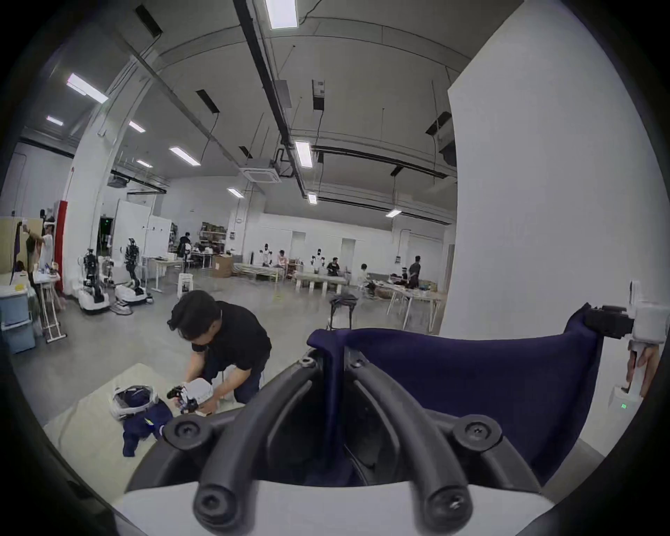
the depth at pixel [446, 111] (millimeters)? 3492 millimeters
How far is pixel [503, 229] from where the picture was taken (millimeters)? 826 millimeters
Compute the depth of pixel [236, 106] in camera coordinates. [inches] 157.1 inches
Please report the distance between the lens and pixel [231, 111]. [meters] 4.190 meters
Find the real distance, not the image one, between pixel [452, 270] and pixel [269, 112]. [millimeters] 6211 millimeters
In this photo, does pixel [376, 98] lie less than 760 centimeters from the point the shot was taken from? Yes
